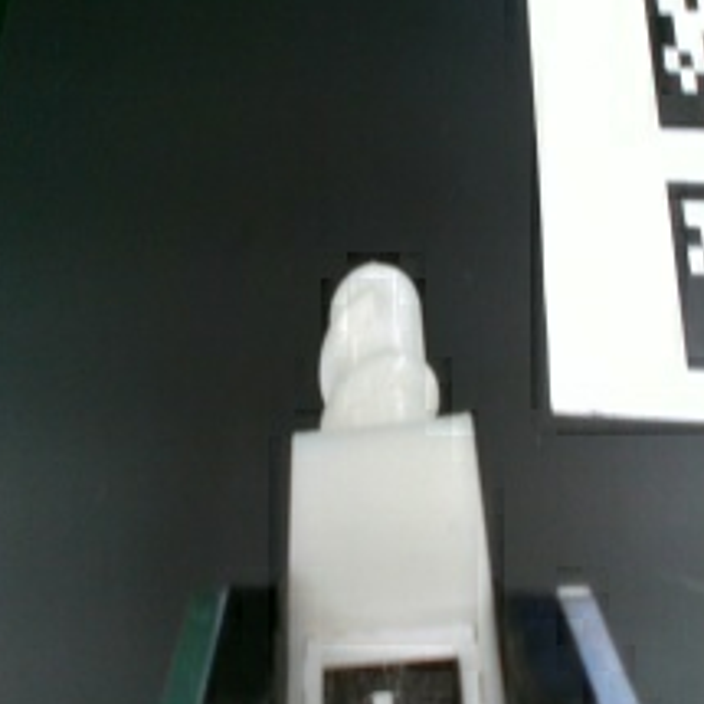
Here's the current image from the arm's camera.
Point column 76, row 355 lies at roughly 8 in from the camera.
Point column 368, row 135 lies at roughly 9 in from the camera.
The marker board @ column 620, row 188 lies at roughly 8 in from the camera.
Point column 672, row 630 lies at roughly 7 in from the camera.
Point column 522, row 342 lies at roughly 8 in from the camera.
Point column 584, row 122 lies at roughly 9 in from the camera.
